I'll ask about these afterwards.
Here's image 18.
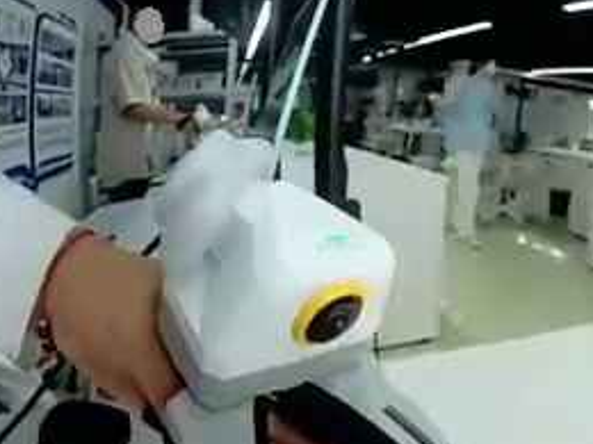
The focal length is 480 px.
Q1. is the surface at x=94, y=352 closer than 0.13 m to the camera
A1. No.

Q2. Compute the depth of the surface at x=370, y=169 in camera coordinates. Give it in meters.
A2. Approximately 1.93 m.

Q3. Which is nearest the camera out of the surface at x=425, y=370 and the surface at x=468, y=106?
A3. The surface at x=425, y=370.

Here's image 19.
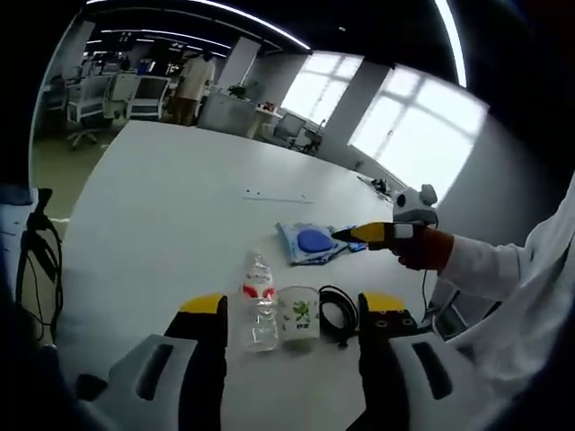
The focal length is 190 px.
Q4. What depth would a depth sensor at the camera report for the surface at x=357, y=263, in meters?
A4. Approximately 0.51 m.

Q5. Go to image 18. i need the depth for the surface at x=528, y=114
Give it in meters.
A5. Approximately 4.72 m.

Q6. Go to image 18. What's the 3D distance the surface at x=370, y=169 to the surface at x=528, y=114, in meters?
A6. Approximately 3.64 m.

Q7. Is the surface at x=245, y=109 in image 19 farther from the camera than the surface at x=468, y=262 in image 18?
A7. No.

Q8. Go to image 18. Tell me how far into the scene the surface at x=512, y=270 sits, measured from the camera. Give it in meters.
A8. Approximately 2.93 m.

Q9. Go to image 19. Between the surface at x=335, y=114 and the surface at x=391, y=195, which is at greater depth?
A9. The surface at x=335, y=114.

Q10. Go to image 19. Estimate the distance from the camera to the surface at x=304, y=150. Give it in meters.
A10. Approximately 3.10 m.

